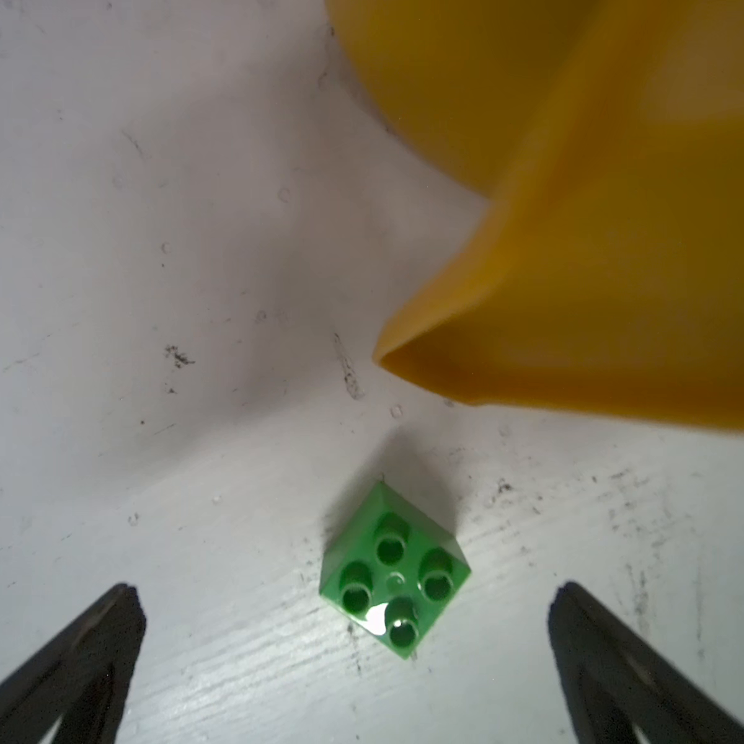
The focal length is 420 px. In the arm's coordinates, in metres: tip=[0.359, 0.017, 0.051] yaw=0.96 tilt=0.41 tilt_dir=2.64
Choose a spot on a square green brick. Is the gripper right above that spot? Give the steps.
Square green brick: at (393, 566)
Spot straight below the gripper: (352, 555)
Error right in the image ≈ 0.011 m
Error up in the image ≈ -0.001 m
Image right, in the arm's axes = (cos(yaw), sin(yaw)) = (cos(0.96), sin(0.96)) = (0.574, 0.819)
Image up, in the arm's axes = (-sin(yaw), cos(yaw)) = (-0.819, 0.574)
Move = error right * image right + error up * image up = 0.011 * (0.574, 0.819) + (-0.001) * (-0.819, 0.574) = (0.007, 0.008) m
New position = tip + move = (0.359, 0.017) + (0.007, 0.008) = (0.366, 0.025) m
Length of the move = sqrt(0.007^2 + 0.008^2) = 0.011 m
Lined up (within 0.02 m)? 0.011 < 0.02, so yes
